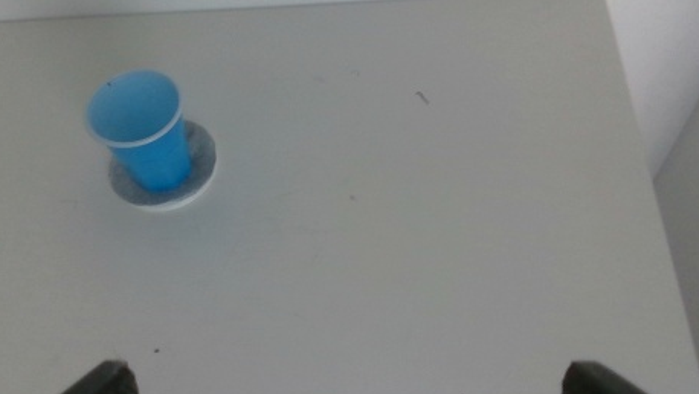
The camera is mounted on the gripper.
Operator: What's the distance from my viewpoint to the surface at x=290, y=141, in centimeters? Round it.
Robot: Close to 58 centimeters.
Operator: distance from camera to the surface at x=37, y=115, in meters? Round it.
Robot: It's 0.60 meters away.
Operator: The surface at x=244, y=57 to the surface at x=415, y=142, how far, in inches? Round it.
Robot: The distance is about 7 inches.
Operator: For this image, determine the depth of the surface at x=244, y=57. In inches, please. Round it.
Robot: Roughly 25 inches from the viewpoint.
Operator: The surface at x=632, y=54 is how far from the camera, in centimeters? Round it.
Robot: About 73 centimeters.
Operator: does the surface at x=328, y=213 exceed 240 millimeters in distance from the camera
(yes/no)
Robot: yes
